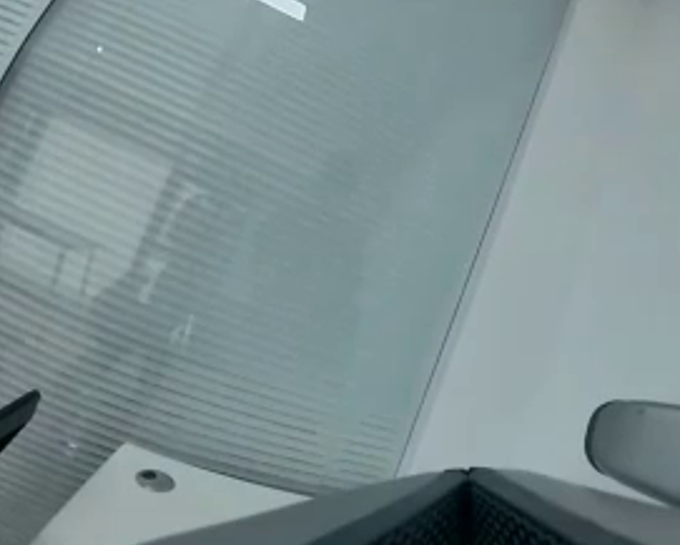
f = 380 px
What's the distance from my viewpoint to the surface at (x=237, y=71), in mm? It's roughly 708 mm from the lens.
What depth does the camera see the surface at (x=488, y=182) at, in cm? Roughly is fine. It's about 79 cm away.
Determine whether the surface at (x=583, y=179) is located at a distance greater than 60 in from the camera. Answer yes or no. No.
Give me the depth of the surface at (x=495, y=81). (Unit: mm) Maybe 792 mm.
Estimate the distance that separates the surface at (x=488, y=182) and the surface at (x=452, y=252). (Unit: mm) It's about 186 mm.
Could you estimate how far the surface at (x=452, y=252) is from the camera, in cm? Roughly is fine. It's 78 cm away.
